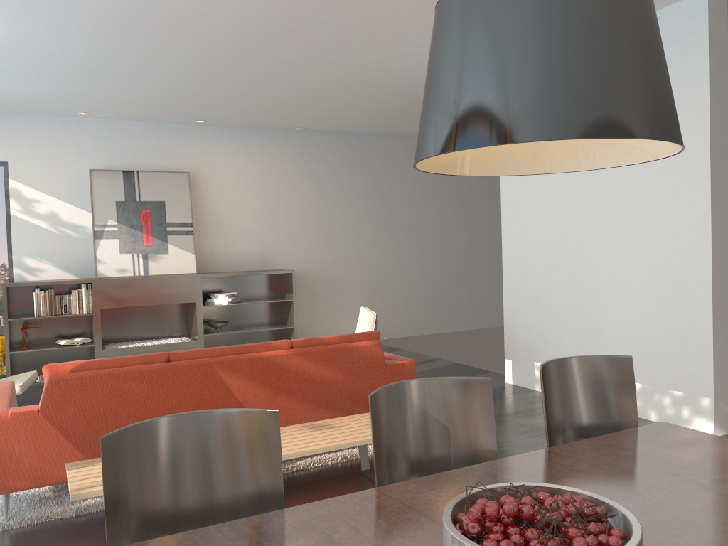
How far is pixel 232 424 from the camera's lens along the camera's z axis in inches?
71.9

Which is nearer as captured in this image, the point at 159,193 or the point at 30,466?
the point at 30,466

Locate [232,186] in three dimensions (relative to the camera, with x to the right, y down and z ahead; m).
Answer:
(-1.81, -1.11, 8.67)

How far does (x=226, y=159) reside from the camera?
8.64 metres

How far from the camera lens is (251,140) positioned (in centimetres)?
879

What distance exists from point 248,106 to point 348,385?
4.47 m

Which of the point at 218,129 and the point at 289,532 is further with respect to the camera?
the point at 218,129

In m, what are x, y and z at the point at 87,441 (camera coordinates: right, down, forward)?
(-1.52, 0.96, 3.46)

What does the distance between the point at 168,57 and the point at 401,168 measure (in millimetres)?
4964

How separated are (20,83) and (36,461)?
434 centimetres

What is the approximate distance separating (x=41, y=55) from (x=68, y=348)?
3684 millimetres

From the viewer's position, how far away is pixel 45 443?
11.0 feet

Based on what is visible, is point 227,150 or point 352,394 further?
point 227,150

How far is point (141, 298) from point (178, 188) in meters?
1.58

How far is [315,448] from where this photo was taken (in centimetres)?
338

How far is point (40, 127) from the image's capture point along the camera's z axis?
759 centimetres

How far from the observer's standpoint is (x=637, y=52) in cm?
117

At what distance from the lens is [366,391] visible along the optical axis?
13.9 ft

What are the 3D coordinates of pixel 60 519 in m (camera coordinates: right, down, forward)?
(-1.65, 1.37, 3.43)

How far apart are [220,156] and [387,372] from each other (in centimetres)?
528

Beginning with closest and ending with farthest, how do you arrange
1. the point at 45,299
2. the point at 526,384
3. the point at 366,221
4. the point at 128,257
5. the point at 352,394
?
the point at 352,394
the point at 526,384
the point at 45,299
the point at 128,257
the point at 366,221

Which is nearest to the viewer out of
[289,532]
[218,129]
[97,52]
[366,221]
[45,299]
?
[289,532]

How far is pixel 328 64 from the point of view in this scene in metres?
5.88
